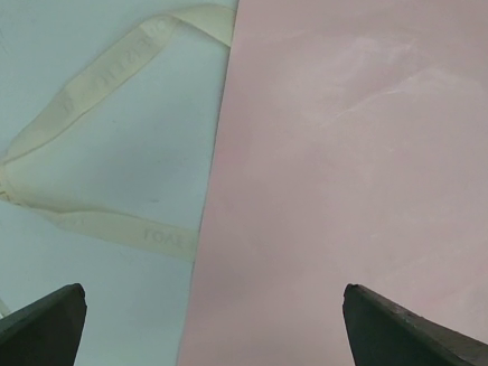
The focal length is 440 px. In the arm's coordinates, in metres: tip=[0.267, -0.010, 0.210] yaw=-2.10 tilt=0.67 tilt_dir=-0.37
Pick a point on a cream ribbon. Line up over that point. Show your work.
Cream ribbon: pixel (101, 77)
Where the gripper would land: (248, 210)
Offset right in the image ≈ -0.111 m
Offset up in the image ≈ 0.098 m
Image right, in the arm's axes = (cos(yaw), sin(yaw)) = (cos(-2.10), sin(-2.10)) = (-0.505, -0.863)
Image up, in the arm's axes = (-sin(yaw), cos(yaw)) = (0.863, -0.505)
Move = offset right × image right + offset up × image up = -0.111 × (-0.505, -0.863) + 0.098 × (0.863, -0.505) = (0.141, 0.046) m
Goal = tip + move = (0.267, -0.010) + (0.141, 0.046) = (0.408, 0.036) m
Distance to move = √(0.141² + 0.046²) = 0.148 m
Lined up already (within 0.02 m)? 0.148 ≥ 0.02, so no
